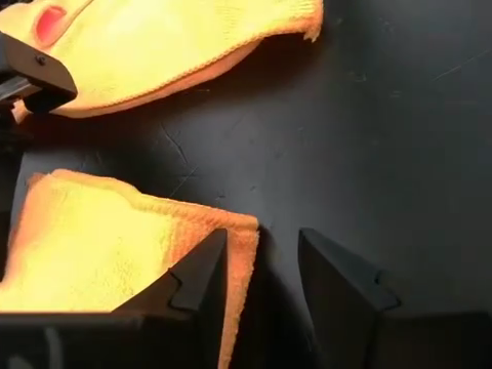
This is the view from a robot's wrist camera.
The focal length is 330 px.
Q1. How far do the fingertips need to slide left or right to match up with the cloth seen at (x=103, y=236), in centimeters?
A1. 7.2 to the left

Q2. how far forward must the claw go to be level with the cloth seen at (x=103, y=236)
In centimeters, please.
A2. 4.1

